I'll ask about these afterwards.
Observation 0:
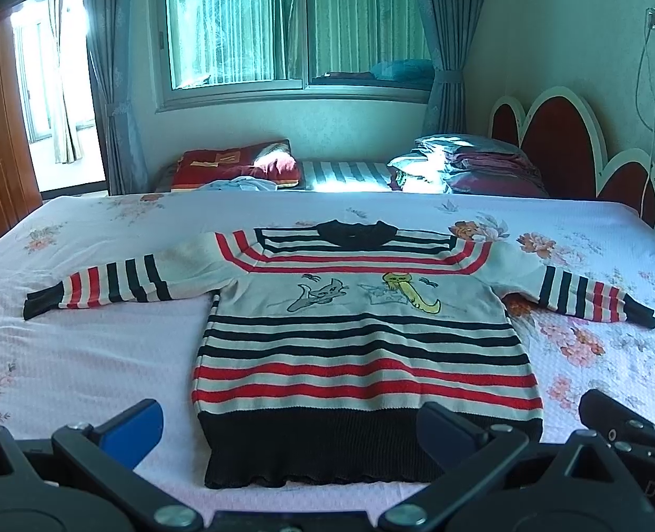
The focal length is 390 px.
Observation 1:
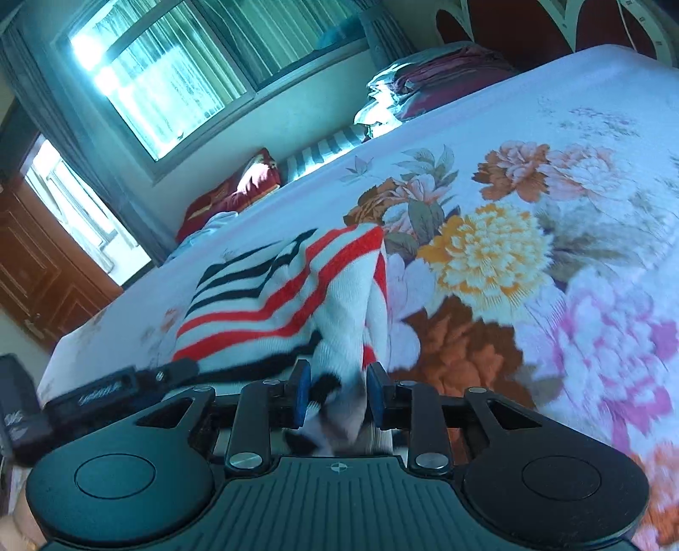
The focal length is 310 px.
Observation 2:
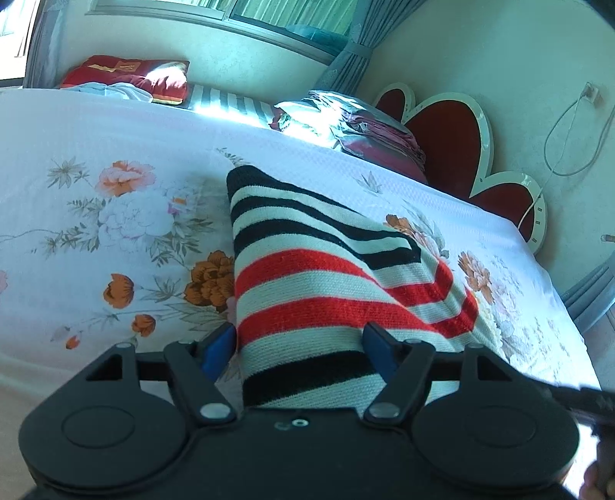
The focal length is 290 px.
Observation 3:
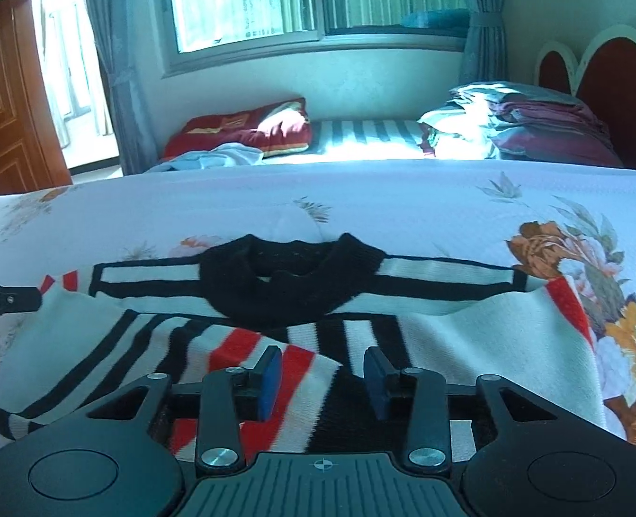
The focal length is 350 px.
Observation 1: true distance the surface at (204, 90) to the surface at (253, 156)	562 mm.
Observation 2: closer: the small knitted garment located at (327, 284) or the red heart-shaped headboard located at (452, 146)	The small knitted garment.
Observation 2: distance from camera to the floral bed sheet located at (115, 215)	193 mm.
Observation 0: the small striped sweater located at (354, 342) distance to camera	490 mm.
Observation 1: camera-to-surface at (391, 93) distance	878 mm.
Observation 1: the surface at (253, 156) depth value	1735 mm.
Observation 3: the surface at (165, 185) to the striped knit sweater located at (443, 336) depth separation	272 mm.
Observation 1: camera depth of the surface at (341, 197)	410 mm.
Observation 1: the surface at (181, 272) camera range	539 mm.
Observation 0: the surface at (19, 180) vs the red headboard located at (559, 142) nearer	The red headboard located at (559, 142).
